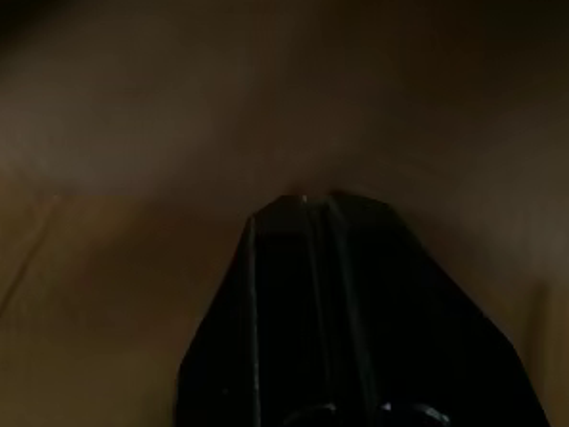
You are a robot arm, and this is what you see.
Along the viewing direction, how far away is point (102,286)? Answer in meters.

It's roughly 0.117 m from the lens.

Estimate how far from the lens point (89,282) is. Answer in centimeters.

Point (89,282) sits about 11.8 cm away.

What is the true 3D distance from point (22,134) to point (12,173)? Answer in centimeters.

They're about 1.1 cm apart.

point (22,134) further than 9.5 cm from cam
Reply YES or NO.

YES

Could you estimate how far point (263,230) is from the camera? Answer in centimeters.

Its depth is about 8.4 cm.

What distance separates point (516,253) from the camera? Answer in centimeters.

Roughly 11.9 cm.

